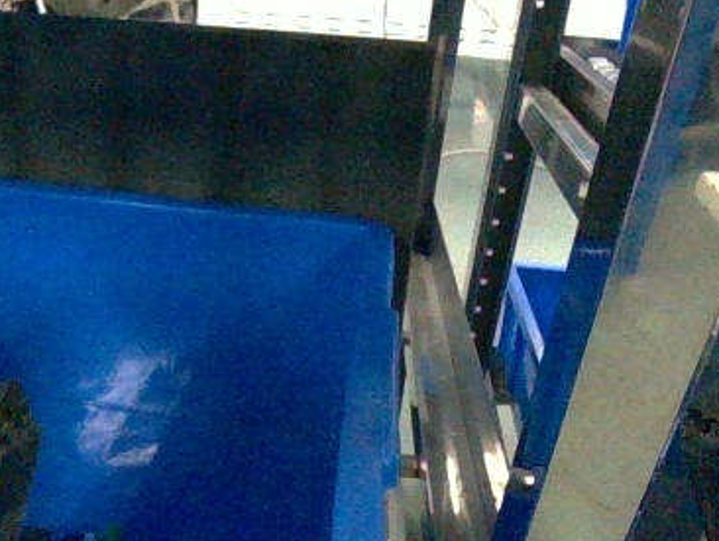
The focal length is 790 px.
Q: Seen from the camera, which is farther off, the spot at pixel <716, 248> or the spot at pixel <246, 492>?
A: spot at pixel <246, 492>
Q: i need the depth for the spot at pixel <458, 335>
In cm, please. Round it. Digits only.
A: 76
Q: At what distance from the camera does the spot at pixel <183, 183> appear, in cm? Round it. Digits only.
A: 51
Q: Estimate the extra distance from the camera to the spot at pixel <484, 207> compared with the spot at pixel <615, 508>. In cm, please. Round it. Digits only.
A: 67
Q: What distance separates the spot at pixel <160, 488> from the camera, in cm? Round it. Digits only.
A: 50
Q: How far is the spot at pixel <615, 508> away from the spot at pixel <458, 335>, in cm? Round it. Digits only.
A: 47
